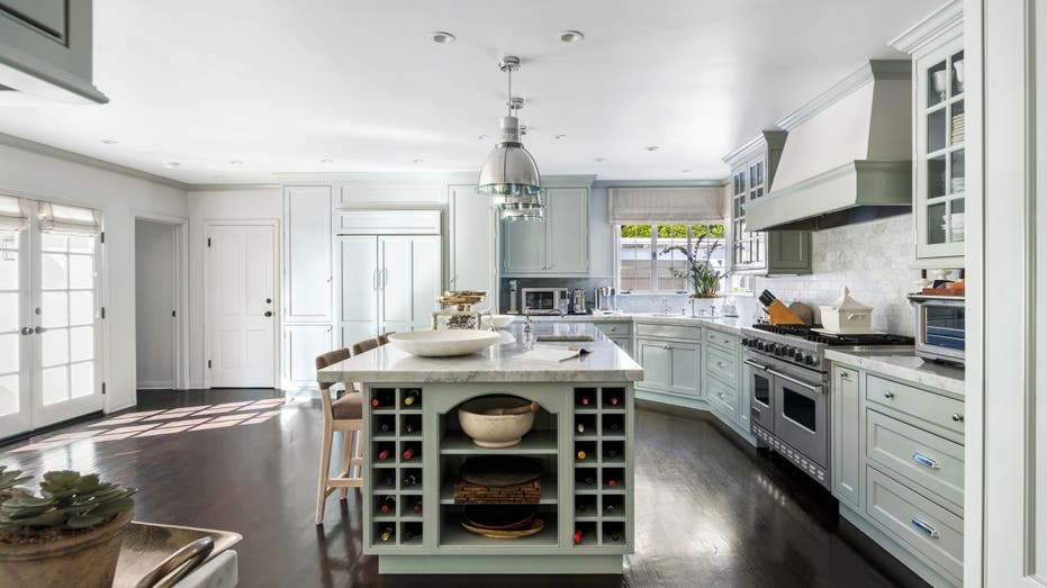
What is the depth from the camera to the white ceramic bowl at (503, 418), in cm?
219.9
